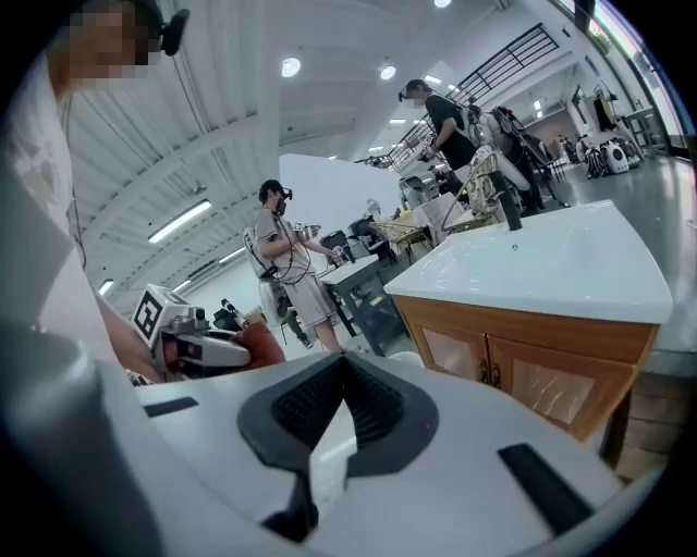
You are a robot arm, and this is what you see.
Prompt: What's the front-to-back distance from the surface at (254, 354) to the surface at (309, 152), relative to the camera? Reply in plain English.
Response: 386.7 cm.

Prompt: Figure out whether the surface at (464, 291) or the surface at (277, 409) is nearer the camera. Reply in plain English.
Response: The surface at (277, 409) is nearer the lens.

Prompt: Along the viewing direction, how far away is the surface at (378, 372)? Reply in plain English.
Response: Maybe 7.4 cm.

Prompt: ok so the surface at (234, 200) and the surface at (407, 293), which one is further away from the camera in this shot
Reply in plain English.
Response: The surface at (234, 200) is the more distant one.

Prompt: How far from the surface at (464, 291) is the surface at (407, 293)? Reply in plain English.
Response: Roughly 17.4 cm in a straight line.

